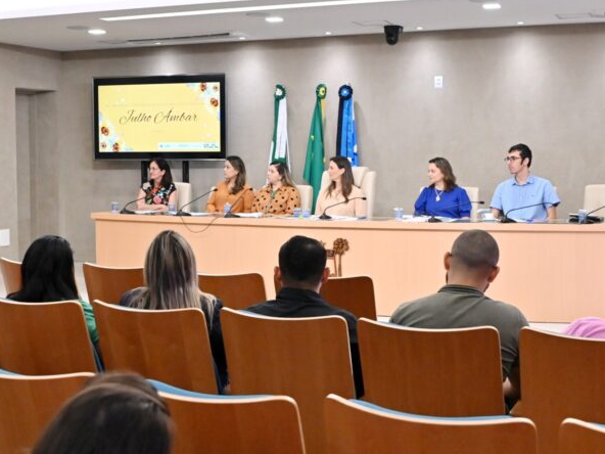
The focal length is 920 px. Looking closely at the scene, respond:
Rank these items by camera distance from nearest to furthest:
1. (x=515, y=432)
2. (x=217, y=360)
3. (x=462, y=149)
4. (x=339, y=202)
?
(x=515, y=432) < (x=217, y=360) < (x=339, y=202) < (x=462, y=149)

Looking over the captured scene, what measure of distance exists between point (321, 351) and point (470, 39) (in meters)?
7.28

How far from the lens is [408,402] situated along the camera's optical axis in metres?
2.90

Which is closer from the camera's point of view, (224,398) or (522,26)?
(224,398)

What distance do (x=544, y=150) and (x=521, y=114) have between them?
17.5 inches

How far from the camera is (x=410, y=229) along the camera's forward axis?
733 centimetres

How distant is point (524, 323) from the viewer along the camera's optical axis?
313 cm

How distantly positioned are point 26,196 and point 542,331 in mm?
9935

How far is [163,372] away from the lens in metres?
3.31

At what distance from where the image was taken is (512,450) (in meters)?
1.76

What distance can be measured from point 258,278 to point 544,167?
5.79 m

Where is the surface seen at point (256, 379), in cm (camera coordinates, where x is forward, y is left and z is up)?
(310, 16, -52)

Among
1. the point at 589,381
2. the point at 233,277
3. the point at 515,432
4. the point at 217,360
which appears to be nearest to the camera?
the point at 515,432

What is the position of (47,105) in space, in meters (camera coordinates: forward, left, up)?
(11.53, 3.21, 1.52)

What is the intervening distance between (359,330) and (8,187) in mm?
8542

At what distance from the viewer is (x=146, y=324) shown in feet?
10.6

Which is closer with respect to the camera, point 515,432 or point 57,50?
point 515,432

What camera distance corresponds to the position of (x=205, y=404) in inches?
74.5

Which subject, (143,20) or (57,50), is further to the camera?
(57,50)

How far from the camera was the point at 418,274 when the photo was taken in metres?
7.33

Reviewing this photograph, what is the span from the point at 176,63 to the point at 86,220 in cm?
232

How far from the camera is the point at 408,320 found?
3283mm

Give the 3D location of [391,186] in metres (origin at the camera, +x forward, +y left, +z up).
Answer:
(10.08, -0.98, 0.44)
